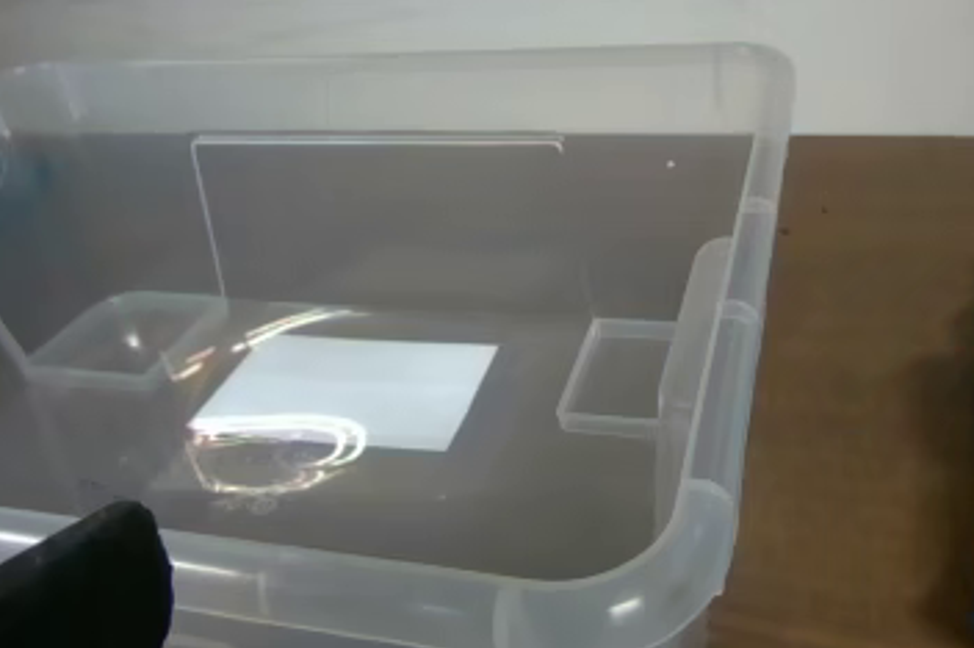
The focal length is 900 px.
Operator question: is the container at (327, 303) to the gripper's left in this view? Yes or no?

yes

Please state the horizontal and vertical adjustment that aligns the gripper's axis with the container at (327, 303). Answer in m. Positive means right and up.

-0.142, -0.164

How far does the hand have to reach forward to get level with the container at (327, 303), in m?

0.339

